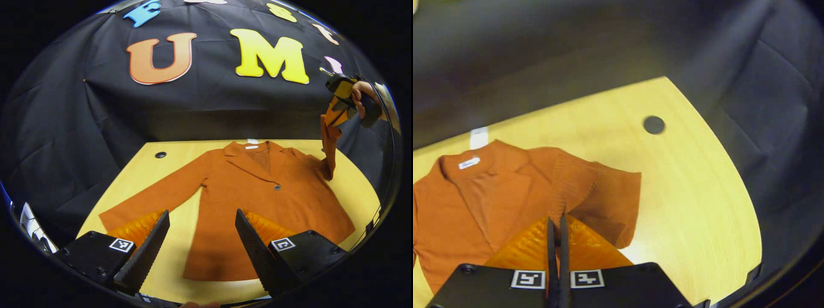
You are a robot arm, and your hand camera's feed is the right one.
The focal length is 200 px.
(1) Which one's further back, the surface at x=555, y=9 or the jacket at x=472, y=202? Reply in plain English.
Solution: The jacket at x=472, y=202, by depth.
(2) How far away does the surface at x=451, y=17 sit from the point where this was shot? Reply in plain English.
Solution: About 117 mm.
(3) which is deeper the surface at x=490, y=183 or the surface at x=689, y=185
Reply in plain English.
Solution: Probably the surface at x=689, y=185.
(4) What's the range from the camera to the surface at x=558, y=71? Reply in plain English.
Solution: Around 328 mm.
